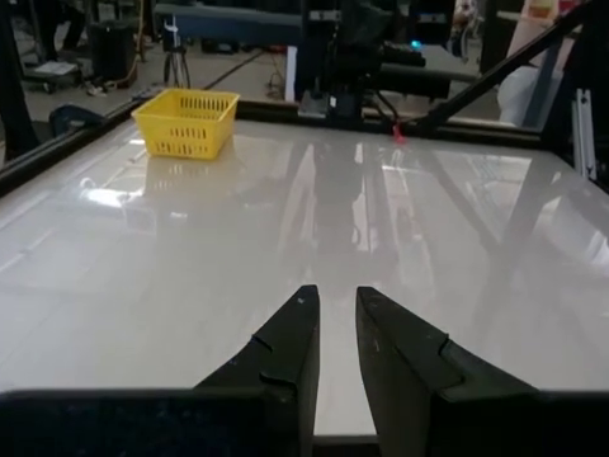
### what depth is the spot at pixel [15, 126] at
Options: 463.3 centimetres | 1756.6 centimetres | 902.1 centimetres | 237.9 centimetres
237.9 centimetres

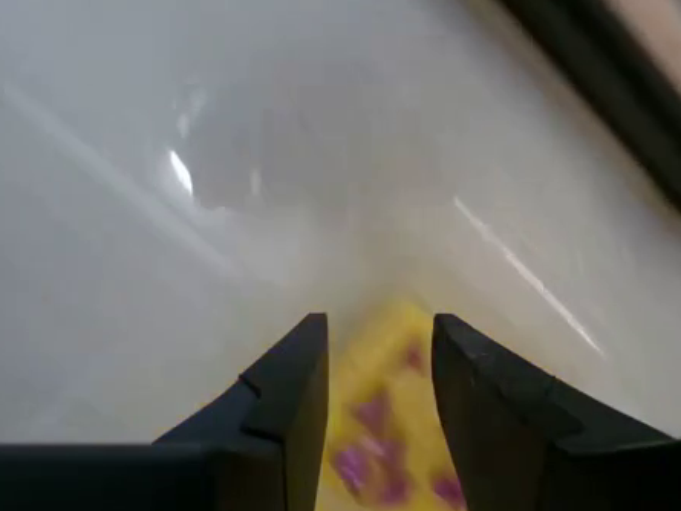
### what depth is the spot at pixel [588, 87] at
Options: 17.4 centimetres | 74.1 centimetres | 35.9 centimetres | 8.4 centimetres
17.4 centimetres

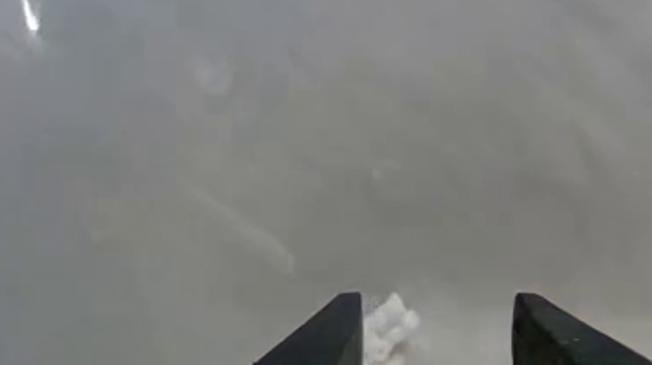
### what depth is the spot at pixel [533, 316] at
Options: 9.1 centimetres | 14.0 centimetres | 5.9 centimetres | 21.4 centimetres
9.1 centimetres

